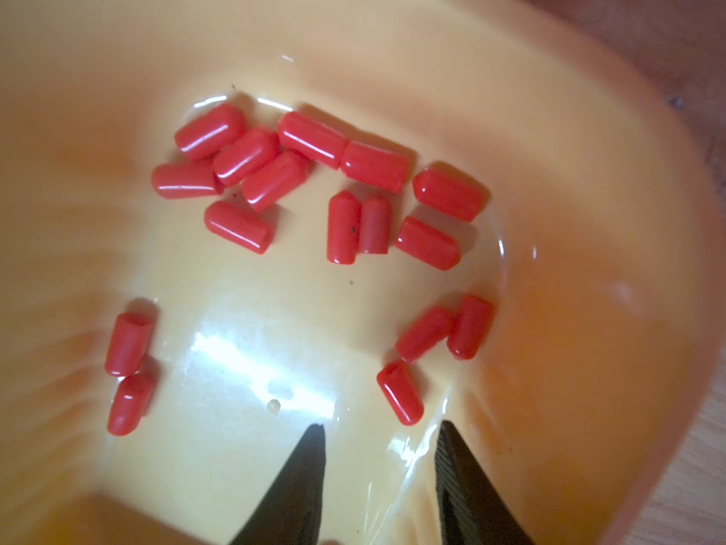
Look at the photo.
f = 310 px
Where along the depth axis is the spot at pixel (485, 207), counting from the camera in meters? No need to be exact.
Approximately 0.11 metres

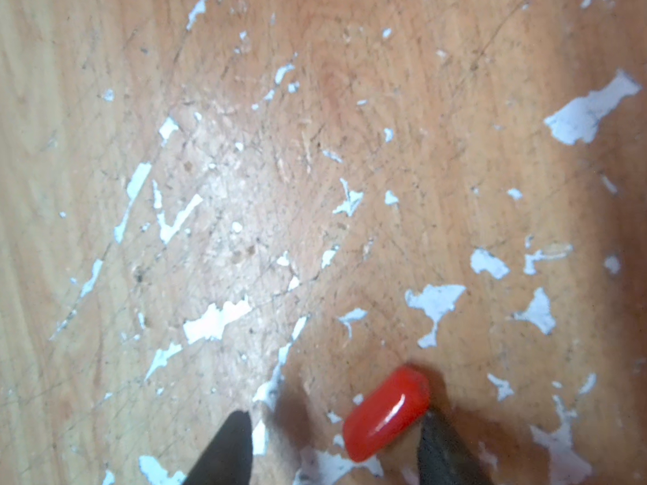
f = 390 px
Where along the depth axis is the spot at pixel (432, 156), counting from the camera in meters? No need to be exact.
Approximately 0.09 metres

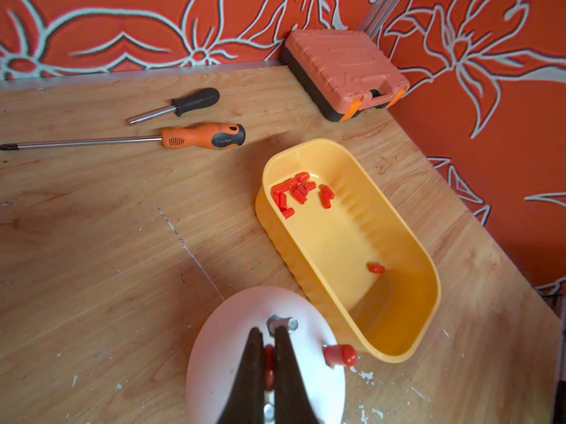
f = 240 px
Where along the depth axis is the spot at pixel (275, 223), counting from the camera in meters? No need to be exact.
Approximately 0.27 metres

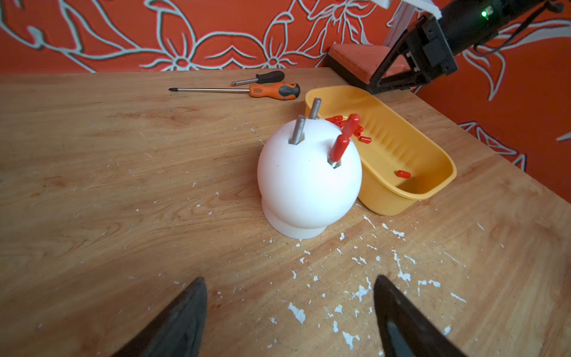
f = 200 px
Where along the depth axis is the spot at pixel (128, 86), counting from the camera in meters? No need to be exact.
Approximately 0.36 metres

